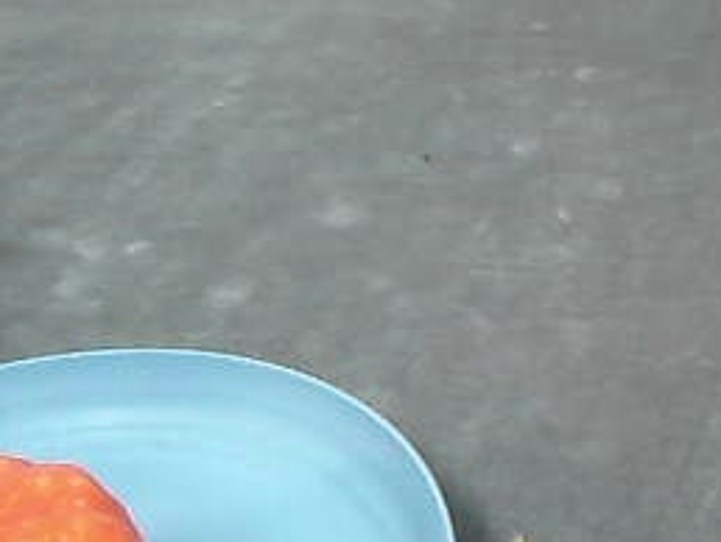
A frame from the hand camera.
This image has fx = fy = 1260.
Tell me whether pixel (4, 1) is closer to the camera than pixel (618, 4).
Options: No | Yes
No
Tell me whether pixel (448, 490) is closer to the camera than pixel (314, 62).
Options: No | Yes
Yes
Tell me whether pixel (588, 342) is closer to the camera than pixel (255, 264).
Options: No | Yes
Yes
I'd like the distance from the camera to pixel (222, 6).
Options: 1385mm | 708mm | 2708mm | 5294mm
708mm
Pixel (314, 62) and pixel (618, 4): distance?
Options: 688mm | 162mm | 333mm | 78mm
162mm
